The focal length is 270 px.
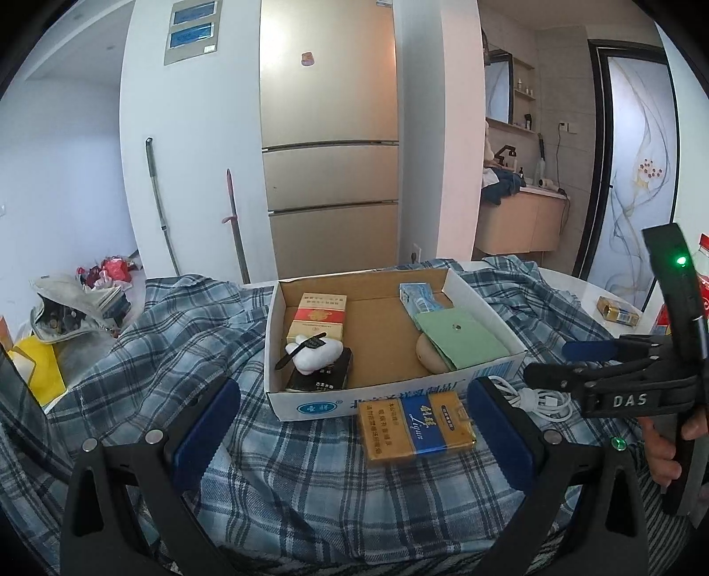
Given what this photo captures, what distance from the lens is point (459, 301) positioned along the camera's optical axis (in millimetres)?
346

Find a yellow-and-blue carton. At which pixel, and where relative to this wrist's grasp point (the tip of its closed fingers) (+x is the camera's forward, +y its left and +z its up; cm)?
[417, 426], offset (5.7, -4.8, -6.2)

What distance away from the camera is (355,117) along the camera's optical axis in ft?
2.786

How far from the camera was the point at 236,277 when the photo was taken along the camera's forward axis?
157.6 centimetres

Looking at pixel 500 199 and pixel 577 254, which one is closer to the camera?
pixel 500 199

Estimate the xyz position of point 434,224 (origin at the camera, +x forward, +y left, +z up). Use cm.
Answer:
(129.8, -40.1, 37.3)

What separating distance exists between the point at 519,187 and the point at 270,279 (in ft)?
5.051

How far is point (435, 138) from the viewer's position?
1093 mm

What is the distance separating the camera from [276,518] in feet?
0.421

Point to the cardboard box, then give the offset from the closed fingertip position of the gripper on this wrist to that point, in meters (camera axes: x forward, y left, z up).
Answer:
(310, 406), offset (0.067, 0.033, -0.048)

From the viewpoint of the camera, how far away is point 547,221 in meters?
1.368

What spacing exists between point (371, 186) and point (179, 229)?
3.748 ft

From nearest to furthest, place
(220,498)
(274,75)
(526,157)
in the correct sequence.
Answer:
(220,498)
(274,75)
(526,157)

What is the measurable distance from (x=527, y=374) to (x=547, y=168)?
216.0 cm

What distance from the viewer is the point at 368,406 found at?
7.88 inches

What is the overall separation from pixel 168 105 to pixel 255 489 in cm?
172.2

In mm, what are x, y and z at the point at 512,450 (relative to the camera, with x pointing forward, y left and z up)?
(65, -50, -47)

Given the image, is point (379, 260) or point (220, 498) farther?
point (379, 260)

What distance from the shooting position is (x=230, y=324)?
12.68 inches
